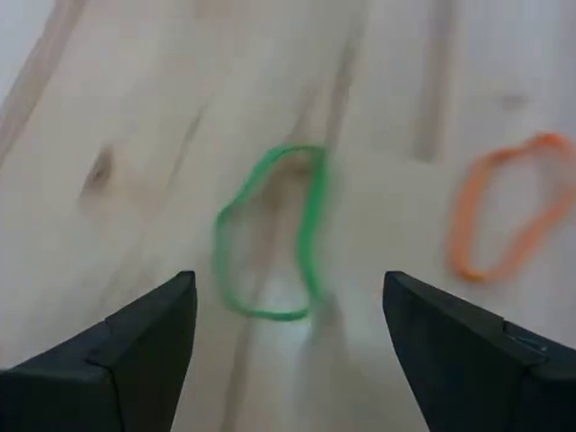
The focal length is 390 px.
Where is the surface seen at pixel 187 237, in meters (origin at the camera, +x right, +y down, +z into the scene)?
(-0.038, 0.008, 0.143)

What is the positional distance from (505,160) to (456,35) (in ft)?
0.220

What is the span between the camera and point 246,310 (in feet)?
0.455

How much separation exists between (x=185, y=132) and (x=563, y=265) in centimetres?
16.2

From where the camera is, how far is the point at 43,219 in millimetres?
137

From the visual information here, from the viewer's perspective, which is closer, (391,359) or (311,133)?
(391,359)

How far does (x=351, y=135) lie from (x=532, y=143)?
83mm

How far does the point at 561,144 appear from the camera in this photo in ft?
0.600

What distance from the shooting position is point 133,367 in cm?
6.3

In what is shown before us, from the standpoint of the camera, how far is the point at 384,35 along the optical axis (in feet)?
0.617

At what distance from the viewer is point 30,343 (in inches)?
4.87

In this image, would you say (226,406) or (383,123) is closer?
(226,406)

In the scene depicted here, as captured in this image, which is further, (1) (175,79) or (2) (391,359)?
(1) (175,79)

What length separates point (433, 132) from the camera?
0.175 meters

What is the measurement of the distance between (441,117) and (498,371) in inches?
5.36

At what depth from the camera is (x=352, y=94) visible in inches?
6.88

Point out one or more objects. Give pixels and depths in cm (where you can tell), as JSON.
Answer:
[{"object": "table", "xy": [109, 108], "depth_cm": 15.5}, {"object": "green rubber band", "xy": [271, 234]}]

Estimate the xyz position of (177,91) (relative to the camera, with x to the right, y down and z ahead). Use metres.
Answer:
(-0.047, -0.053, 0.162)
